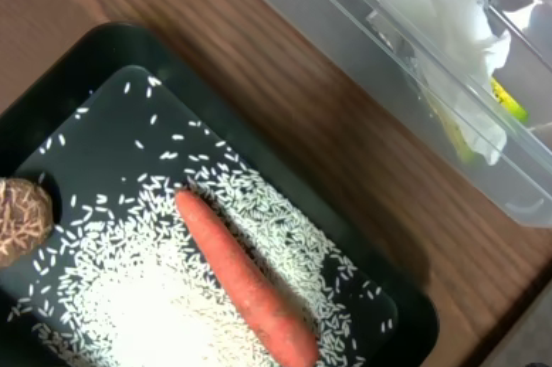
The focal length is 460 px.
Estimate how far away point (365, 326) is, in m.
0.319
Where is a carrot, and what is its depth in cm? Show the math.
Location: (278, 326)
Edges: (227, 292), (257, 269)
Apparent span = sqrt((257 - 227)^2 + (292 - 269)^2) = 38 px
Physical span: about 2.3 cm
Distance = focal length * physical span / apparent span = 460 * 2.3 / 38 = 27.8 cm
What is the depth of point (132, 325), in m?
0.288
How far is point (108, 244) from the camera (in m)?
0.285
